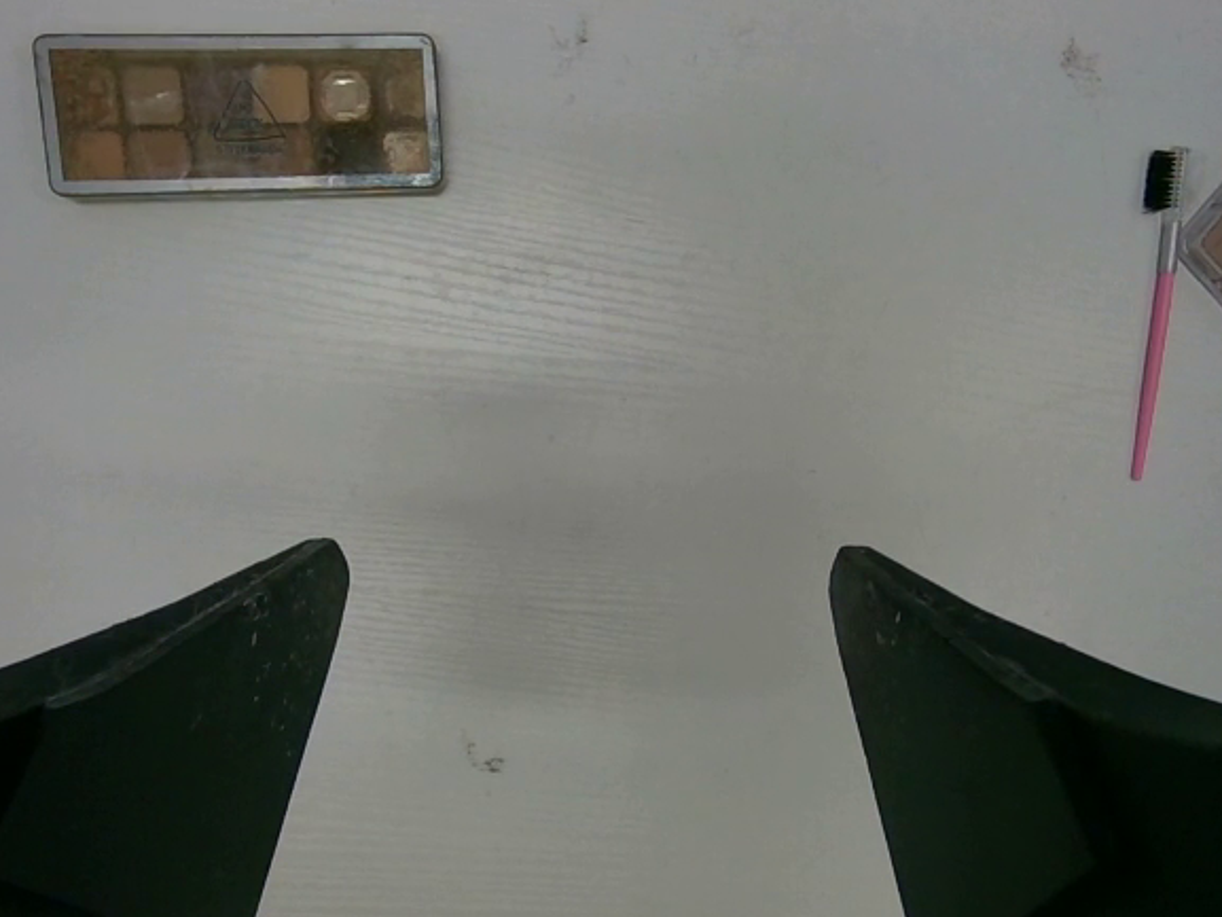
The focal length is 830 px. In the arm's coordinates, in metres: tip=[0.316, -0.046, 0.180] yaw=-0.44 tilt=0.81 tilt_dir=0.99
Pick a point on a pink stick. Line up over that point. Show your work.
Pink stick: at (1153, 356)
Going straight down, the gripper lands at: (540, 476)
Gap right in the image ≈ 0.246 m
Gap up in the image ≈ 0.048 m
Image right, in the arm's axes = (cos(yaw), sin(yaw)) = (cos(-0.44), sin(-0.44)) = (0.905, -0.426)
Image up, in the arm's axes = (-sin(yaw), cos(yaw)) = (0.426, 0.905)
Move = gap right × image right + gap up × image up = 0.246 × (0.905, -0.426) + 0.048 × (0.426, 0.905) = (0.243, -0.061) m
Goal = tip + move = (0.316, -0.046) + (0.243, -0.061) = (0.559, -0.107) m
Distance to move = √(0.243² + (-0.061)²) = 0.251 m
Lined up already (within 0.02 m)? 0.251 ≥ 0.02, so no
